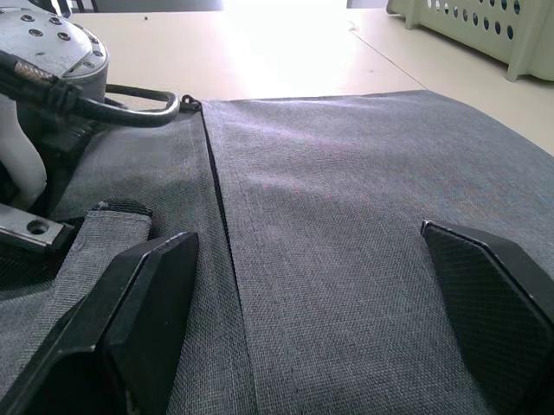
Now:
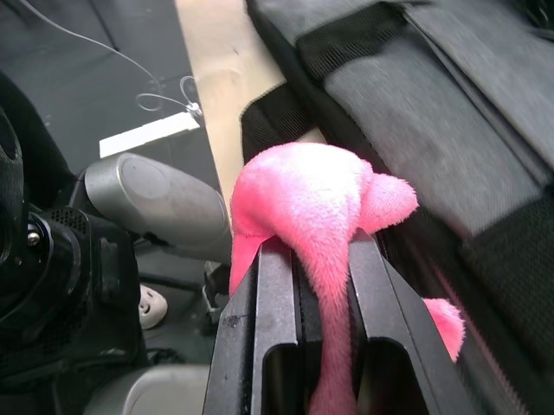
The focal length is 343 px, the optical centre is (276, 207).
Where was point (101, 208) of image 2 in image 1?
out of view
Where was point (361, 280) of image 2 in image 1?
moved
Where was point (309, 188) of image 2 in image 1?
out of view
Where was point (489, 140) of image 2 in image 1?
out of view
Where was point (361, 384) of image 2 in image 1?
on the gripper
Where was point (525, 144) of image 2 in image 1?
out of view
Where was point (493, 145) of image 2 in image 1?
out of view
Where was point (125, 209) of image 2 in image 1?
out of view
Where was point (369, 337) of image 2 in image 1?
on the gripper
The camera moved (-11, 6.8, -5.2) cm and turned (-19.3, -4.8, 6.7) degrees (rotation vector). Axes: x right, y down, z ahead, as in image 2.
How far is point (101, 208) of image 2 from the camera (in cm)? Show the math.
Match in image 1: out of view, so can't triangulate
Depth ≈ 33.4 cm
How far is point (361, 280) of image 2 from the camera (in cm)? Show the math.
Match in image 1: it moved, so can't triangulate
Depth ≈ 6.6 cm
